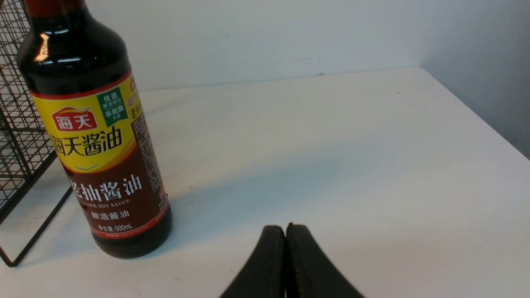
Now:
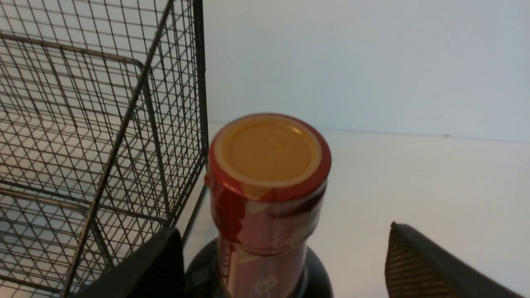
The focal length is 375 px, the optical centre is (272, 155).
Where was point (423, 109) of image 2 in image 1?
[291, 49]
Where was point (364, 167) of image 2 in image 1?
[249, 100]
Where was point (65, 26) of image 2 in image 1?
out of view
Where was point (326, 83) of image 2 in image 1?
[205, 38]
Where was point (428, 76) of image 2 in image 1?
[283, 17]
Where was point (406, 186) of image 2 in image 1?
[282, 105]
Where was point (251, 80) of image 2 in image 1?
[143, 47]
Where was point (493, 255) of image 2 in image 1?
[348, 131]
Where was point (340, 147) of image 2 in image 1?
[230, 91]
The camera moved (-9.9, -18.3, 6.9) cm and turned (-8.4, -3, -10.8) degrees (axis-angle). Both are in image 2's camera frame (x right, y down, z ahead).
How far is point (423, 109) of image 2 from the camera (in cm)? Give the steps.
Match in image 1: (291, 49)
Lens distortion: small
With the camera's turn undone = (291, 49) rotated by (8.4, 3, 10.8) degrees = (338, -6)
Disparity in y = -6 - 109 = -115 px
Pixels from centre = -6 - 155 = -161 px
Depth = (focal length × move down - pixels from centre × move ahead) / disparity = (375 × (-18.3) - (-161) × 6.9) / (-115) = (-6862.5 - (-1110.9)) / (-115) = -5751.6 / (-115) = 50.0 cm
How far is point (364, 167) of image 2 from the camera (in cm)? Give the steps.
Match in image 1: (249, 100)
Lens distortion: small
With the camera's turn undone = (249, 100) rotated by (8.4, 3, 10.8) degrees = (284, 41)
Disparity in y = 41 - 167 = -126 px
Pixels from centre = 41 - 155 = -114 px
Depth = (focal length × move down - pixels from centre × move ahead) / disparity = (375 × (-18.3) - (-114) × 6.9) / (-126) = (-6862.5 - (-786.6)) / (-126) = -6075.9 / (-126) = 48.2 cm
